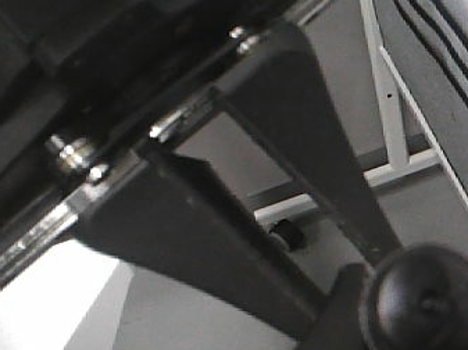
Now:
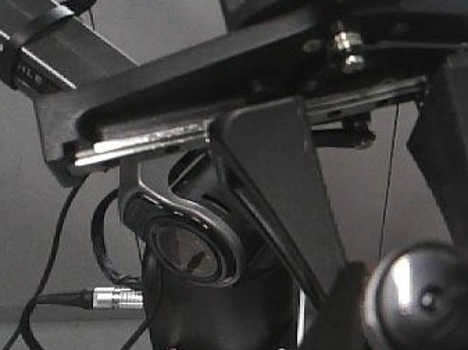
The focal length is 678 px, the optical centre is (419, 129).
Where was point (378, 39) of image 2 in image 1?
moved
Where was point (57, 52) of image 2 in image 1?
moved
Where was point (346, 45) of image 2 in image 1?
moved
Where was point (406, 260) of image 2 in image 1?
moved
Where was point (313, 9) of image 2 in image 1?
moved
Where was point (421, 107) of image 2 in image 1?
moved
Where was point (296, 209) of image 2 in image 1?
moved
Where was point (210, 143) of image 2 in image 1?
moved
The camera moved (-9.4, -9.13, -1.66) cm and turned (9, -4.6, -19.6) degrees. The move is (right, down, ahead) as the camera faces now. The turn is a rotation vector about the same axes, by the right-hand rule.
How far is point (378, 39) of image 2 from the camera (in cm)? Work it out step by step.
Match in image 1: it moved, so can't triangulate
Estimated depth ~ 18.4 cm
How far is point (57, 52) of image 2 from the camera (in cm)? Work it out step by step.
Match in image 1: it moved, so can't triangulate
Estimated depth ~ 36.5 cm
